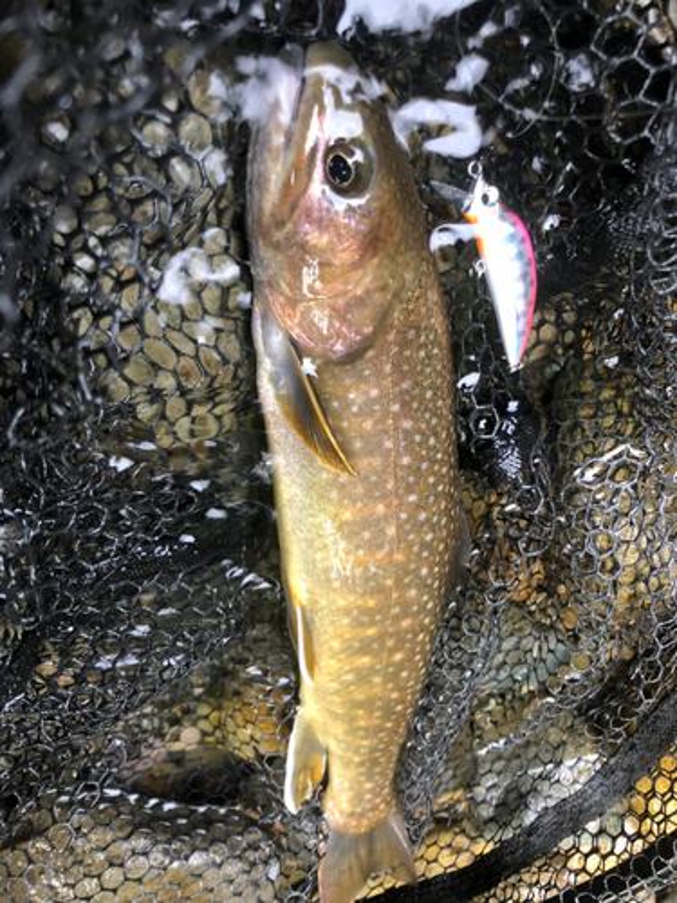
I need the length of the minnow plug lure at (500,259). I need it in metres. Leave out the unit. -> 0.052
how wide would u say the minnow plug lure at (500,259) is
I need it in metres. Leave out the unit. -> 0.013
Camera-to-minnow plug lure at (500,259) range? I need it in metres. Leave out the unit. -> 0.182
